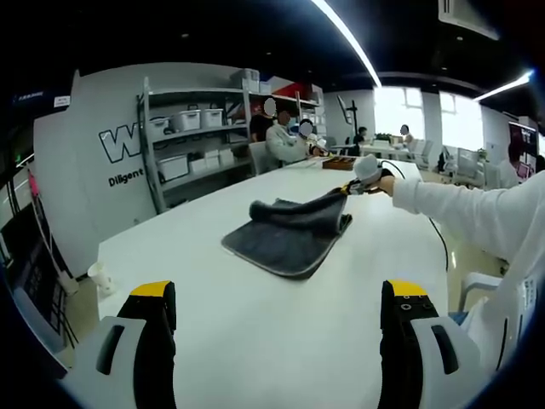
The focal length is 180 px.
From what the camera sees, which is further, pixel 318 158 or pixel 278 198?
pixel 318 158

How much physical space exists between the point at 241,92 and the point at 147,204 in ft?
6.954

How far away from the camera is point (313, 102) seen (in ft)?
13.204

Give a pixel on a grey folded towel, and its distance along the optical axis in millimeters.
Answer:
(289,236), 543 millimeters

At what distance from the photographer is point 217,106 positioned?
2681 millimetres

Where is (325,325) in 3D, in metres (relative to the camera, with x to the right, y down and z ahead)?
(0.090, 0.216, 0.262)

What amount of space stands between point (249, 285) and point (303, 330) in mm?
166

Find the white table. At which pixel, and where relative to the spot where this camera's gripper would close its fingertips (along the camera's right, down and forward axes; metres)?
(255,324), offset (-0.034, 0.171, 0.156)

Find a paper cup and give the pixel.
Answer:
(100, 279)

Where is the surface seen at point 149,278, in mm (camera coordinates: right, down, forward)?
(-362, 211, 391)

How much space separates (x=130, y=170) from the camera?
1.793 m

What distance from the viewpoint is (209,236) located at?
1.956ft

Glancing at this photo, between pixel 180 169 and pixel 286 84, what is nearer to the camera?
pixel 180 169

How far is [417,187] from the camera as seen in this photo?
0.350 meters

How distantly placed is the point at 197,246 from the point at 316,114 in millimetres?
5077

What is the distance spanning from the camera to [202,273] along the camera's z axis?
0.420 m

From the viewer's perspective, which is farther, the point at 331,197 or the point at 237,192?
the point at 237,192

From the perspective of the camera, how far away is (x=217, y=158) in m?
2.557

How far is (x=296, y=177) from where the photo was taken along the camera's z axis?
4.030 ft

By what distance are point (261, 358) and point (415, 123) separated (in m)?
6.657
